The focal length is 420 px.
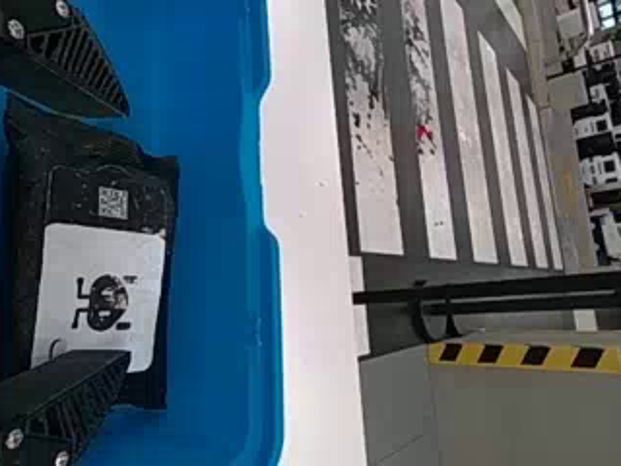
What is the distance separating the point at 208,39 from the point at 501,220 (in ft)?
12.332

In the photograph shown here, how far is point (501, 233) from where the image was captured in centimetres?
356.4

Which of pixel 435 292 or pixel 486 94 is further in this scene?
pixel 486 94

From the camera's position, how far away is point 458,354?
2091mm

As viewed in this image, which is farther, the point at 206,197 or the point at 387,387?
the point at 387,387

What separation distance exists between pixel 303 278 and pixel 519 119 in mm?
5132

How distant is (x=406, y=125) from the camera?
7.974ft

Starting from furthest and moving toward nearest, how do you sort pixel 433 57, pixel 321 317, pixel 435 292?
pixel 433 57 → pixel 435 292 → pixel 321 317

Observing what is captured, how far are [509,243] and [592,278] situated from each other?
267.3 centimetres

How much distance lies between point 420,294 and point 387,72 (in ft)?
4.572

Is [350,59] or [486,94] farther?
[486,94]

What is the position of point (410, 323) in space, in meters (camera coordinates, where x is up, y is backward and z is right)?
(-0.443, -2.106, 0.485)

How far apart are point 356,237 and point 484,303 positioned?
757mm

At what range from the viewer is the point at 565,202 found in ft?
19.385

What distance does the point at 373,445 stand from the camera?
66.83 inches

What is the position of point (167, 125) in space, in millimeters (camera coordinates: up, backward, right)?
(65, -247, -86)

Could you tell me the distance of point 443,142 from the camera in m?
2.826

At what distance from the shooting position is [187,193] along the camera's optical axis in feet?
0.764

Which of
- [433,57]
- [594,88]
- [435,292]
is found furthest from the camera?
[594,88]

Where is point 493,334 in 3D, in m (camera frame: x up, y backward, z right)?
(-0.542, -2.304, 0.968)

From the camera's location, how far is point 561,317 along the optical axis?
15.919 ft

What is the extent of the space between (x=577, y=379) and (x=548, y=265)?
331.2cm

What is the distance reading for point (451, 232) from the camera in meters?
2.714
